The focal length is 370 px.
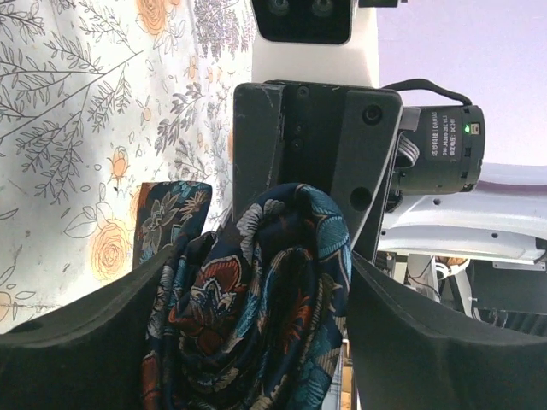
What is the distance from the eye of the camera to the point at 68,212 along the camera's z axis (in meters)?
0.184

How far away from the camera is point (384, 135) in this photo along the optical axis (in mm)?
143

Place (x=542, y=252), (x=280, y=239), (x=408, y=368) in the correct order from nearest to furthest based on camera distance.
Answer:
(x=408, y=368), (x=280, y=239), (x=542, y=252)

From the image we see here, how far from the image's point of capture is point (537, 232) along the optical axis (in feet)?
1.078

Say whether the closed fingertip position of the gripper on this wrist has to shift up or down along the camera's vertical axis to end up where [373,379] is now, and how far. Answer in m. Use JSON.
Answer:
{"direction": "down", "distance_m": 0.027}

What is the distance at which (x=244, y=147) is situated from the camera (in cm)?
15.4

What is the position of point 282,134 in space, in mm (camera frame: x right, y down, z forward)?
(4, -30, 159)

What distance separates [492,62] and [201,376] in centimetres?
70.6

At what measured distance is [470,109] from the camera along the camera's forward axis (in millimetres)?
229

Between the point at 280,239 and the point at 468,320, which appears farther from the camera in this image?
the point at 280,239

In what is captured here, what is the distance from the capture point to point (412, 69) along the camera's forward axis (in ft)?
2.119

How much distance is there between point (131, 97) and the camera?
9.15 inches

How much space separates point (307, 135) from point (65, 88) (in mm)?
120

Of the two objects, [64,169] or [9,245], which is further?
[64,169]

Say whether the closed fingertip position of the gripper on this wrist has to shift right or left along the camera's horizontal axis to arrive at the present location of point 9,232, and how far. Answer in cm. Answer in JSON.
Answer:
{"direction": "left", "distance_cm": 10.5}

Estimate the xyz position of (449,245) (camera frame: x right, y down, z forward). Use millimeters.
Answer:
(186, 43, 390)

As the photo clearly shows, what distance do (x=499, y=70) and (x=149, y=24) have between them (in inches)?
23.75

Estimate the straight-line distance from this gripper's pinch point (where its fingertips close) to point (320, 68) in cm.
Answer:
8.8

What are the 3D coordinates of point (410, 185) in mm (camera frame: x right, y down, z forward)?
(89, -12, 240)

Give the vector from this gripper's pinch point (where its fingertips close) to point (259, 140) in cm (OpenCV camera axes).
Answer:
(-0.1, -4.7, 0.4)

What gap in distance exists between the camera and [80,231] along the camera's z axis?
0.194m

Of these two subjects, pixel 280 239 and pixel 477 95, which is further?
pixel 477 95

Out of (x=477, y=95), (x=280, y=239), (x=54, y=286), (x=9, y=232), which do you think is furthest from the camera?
(x=477, y=95)

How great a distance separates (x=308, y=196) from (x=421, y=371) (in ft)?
0.174

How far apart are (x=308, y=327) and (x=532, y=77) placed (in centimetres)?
71.4

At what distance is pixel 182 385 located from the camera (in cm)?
9.8

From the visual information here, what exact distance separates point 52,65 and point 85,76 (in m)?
0.023
